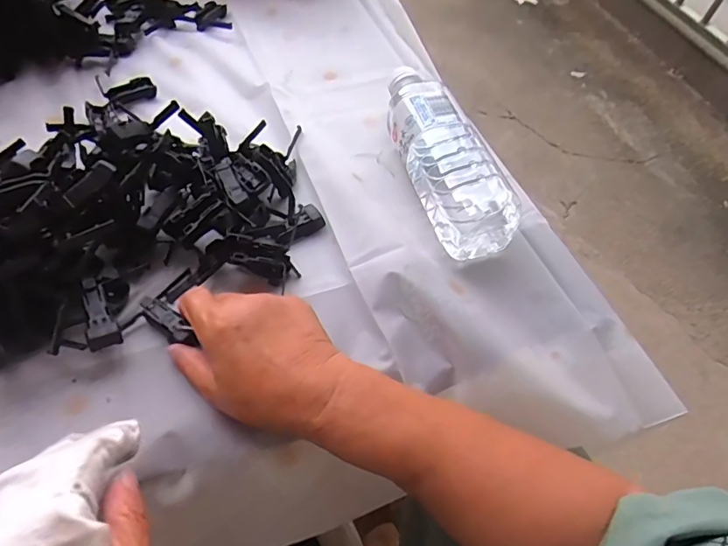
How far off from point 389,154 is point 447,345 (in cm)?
20.6

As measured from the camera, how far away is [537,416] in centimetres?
34.9

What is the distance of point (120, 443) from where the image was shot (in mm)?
253

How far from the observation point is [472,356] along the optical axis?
0.358 metres

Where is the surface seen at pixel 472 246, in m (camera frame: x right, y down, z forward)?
(0.085, -0.021, 0.394)

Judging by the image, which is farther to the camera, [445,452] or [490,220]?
[490,220]

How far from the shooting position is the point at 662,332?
1.046 metres

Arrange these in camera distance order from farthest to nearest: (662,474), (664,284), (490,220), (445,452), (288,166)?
1. (664,284)
2. (662,474)
3. (288,166)
4. (490,220)
5. (445,452)

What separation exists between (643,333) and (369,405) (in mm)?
994

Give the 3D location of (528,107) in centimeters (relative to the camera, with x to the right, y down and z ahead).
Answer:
(46.9, -47.1, 142.2)

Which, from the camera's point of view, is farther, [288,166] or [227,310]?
[288,166]

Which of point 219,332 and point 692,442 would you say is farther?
point 692,442

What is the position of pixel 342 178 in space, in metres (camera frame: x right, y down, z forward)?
(-0.019, -0.083, 0.440)

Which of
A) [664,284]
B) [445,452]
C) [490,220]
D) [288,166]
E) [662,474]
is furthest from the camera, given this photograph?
[664,284]

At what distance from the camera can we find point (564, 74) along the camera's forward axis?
158.3 cm

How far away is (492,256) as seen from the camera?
413mm

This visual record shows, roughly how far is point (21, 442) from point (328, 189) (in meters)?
0.280

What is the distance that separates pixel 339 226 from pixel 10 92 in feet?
1.195

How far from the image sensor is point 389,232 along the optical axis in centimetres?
40.6

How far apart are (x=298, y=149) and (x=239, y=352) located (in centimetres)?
23.6

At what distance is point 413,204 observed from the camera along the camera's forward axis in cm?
43.7

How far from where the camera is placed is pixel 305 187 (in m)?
0.443

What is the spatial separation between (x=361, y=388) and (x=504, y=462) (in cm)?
9.5
